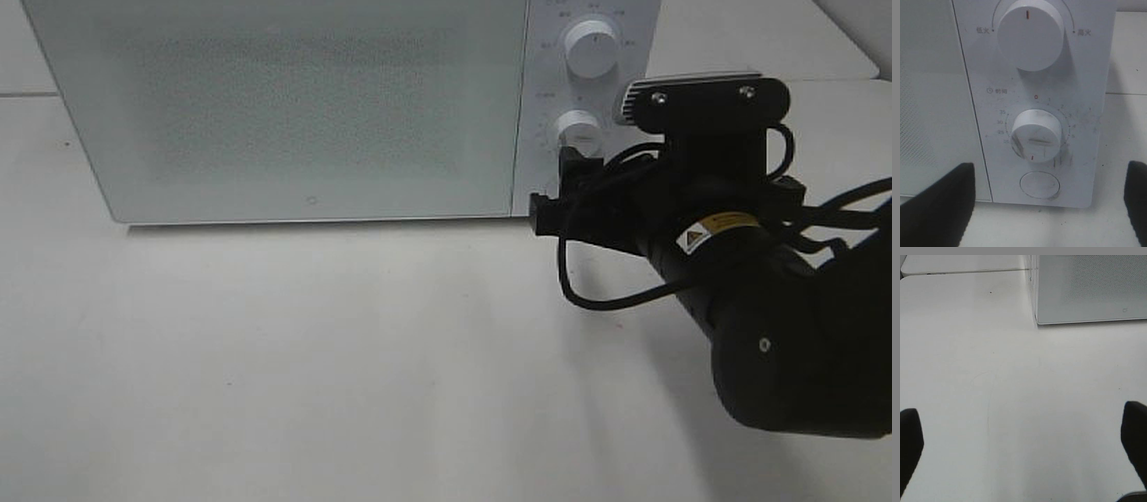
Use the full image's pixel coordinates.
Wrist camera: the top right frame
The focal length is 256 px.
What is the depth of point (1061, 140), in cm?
19.8
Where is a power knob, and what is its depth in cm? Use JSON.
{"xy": [1030, 33], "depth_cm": 13.7}
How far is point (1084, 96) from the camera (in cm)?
17.4
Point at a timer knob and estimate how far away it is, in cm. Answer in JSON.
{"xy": [1037, 135], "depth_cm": 17.5}
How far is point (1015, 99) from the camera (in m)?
0.180
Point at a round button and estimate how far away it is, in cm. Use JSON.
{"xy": [1039, 185], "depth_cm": 22.8}
